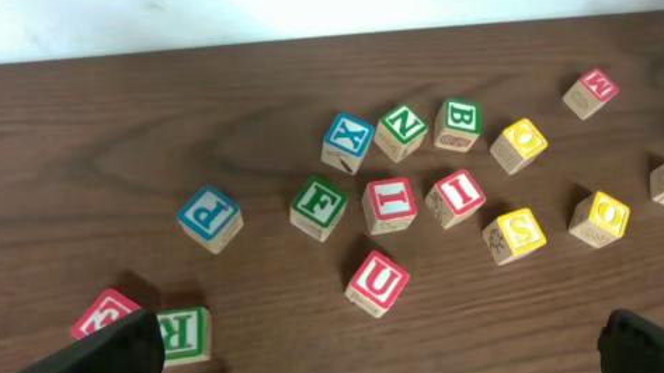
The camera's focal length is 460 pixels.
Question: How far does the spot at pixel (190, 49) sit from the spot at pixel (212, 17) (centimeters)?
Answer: My estimate is 3.8 centimeters.

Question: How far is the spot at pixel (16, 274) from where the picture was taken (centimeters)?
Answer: That's 31.2 centimeters.

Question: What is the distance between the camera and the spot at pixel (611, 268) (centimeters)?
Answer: Approximately 34.8 centimeters.

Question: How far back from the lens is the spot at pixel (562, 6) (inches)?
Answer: 17.8 inches, roughly.

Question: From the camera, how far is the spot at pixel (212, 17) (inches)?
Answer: 14.9 inches, roughly.

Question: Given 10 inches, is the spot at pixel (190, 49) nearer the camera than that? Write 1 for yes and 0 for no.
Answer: 0

